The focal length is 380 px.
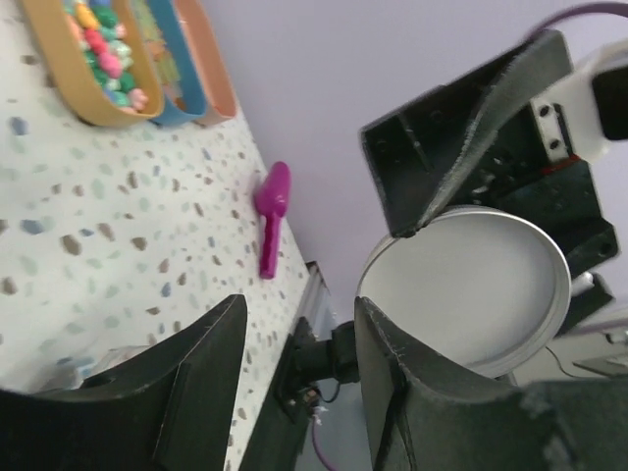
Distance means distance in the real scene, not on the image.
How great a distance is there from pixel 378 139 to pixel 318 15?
62.8 cm

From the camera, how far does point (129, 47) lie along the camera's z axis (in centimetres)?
39.7

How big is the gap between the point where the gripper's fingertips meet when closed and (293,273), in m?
0.627

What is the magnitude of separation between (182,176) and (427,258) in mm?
406

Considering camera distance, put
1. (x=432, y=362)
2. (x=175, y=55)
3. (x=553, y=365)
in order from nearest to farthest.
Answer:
(x=432, y=362), (x=175, y=55), (x=553, y=365)

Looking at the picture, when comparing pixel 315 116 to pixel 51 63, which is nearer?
pixel 51 63

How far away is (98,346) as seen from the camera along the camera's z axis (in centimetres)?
30.9

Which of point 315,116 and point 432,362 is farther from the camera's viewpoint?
point 315,116

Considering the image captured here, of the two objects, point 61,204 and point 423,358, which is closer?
point 423,358

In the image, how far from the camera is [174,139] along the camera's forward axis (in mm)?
493

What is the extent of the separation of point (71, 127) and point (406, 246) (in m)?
0.335

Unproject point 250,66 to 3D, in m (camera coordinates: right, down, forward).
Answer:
(-0.137, -0.340, 0.751)

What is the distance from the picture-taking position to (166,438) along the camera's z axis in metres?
0.068

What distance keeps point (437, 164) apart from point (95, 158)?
331mm

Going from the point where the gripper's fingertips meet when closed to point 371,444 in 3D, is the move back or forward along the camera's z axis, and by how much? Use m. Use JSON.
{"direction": "back", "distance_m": 0.046}

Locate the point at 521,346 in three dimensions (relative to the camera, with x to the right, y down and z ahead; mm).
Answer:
(91, 49, 171)

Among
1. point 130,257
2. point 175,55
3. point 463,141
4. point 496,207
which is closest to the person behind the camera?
point 463,141

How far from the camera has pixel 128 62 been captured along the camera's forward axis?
0.403 metres

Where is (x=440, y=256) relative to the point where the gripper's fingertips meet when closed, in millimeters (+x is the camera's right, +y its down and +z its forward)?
(58, -17, 12)

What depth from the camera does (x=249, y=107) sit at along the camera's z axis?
0.781m

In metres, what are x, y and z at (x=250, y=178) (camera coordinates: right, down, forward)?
(-0.126, -0.109, 0.691)

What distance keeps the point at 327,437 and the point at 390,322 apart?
66.5 centimetres

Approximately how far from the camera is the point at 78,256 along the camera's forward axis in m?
0.313

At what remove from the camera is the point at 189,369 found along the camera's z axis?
0.080 m

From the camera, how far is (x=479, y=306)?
17.1cm

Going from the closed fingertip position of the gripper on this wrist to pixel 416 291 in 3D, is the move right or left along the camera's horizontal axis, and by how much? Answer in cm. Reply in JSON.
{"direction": "right", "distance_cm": 5.1}

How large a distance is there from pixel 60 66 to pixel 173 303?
0.242 meters
